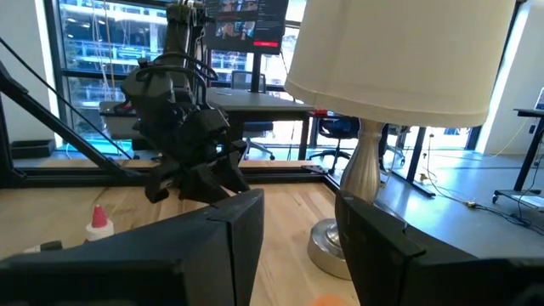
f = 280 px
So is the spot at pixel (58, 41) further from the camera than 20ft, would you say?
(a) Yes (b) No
b
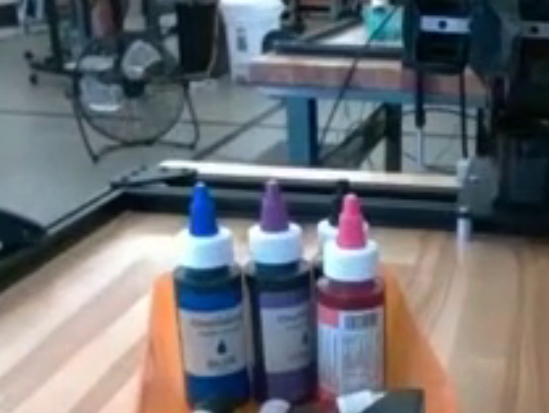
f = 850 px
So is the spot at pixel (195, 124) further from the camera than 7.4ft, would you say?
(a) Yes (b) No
a
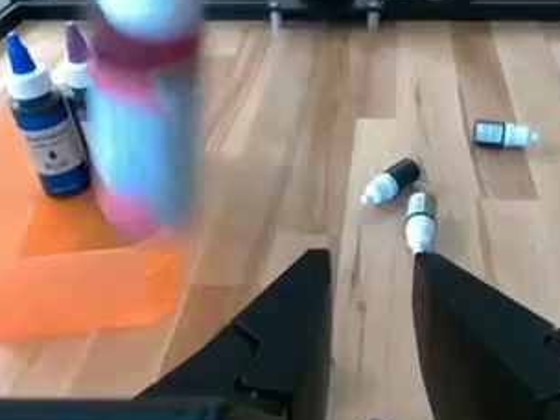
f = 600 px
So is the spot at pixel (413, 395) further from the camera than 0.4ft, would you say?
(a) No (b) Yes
b
